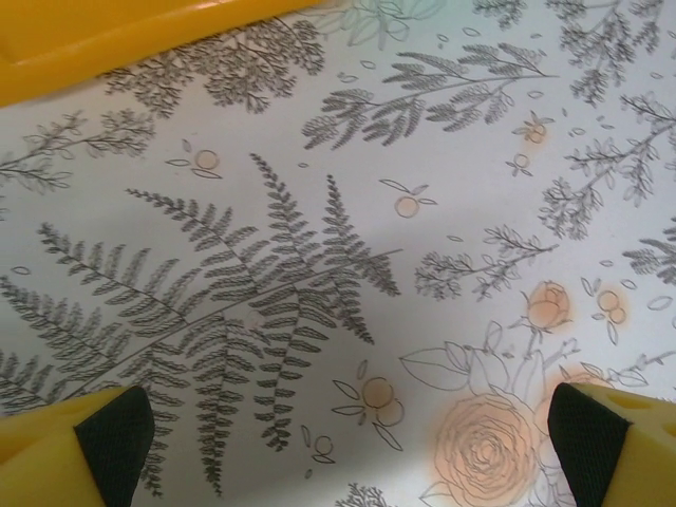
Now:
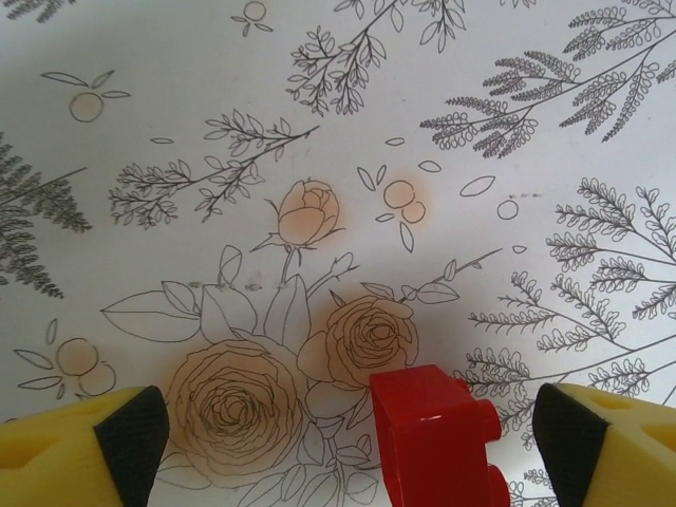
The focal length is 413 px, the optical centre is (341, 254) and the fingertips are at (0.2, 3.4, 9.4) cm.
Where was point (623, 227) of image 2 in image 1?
out of view
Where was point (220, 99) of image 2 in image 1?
[495, 216]
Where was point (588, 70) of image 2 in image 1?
out of view
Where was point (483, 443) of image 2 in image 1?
out of view
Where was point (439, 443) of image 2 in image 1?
out of view
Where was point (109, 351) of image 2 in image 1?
[401, 391]
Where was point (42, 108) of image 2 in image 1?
[377, 203]
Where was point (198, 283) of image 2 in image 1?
[470, 346]
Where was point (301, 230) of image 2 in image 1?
[543, 317]
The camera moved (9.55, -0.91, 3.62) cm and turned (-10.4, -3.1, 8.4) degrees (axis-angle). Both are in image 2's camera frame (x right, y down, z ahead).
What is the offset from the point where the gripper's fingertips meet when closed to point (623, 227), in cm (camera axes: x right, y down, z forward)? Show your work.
Match in image 1: out of view, so can't triangulate
Depth ≈ 12.2 cm
Right of the camera = (x - centre x) * depth / focal length = (623 - 341) * 12.2 / 413 = 8.3 cm
Down from the camera = (y - centre y) * depth / focal length = (227 - 254) * 12.2 / 413 = -0.8 cm
From the fingertips = (right, down, depth) - fingertips = (8.3, -0.8, 12.2) - (0.2, 3.4, 9.4) = (8.1, -4.2, 2.8) cm
Between the fingers? no
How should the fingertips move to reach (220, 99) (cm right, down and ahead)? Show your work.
Match in image 1: (495, 216)
Lens distortion: small
With the camera's turn undone = (495, 216) rotated by (10.4, 3.1, -8.4) degrees = (514, 111)
Disparity in x = 514 - 220 = 294 px
Pixels from centre = 514 - 341 = 173 px
Depth = (focal length * move right - pixels from centre * move ahead) / disparity = (413 * 9.55 - 173 * 3.62) / 294 = (3944.15 - 626.26) / 294 = 3317.89 / 294 = 11.3 cm
Right of the camera = (x - centre x) * depth / focal length = (220 - 341) * 11.3 / 413 = -3.3 cm
Down from the camera = (y - centre y) * depth / focal length = (99 - 254) * 11.3 / 413 = -4.2 cm
From the fingertips = (right, down, depth) - fingertips = (-3.3, -4.2, 11.3) - (0.2, 3.4, 9.4) = (-3.5, -7.6, 1.9) cm
Between the fingers? no
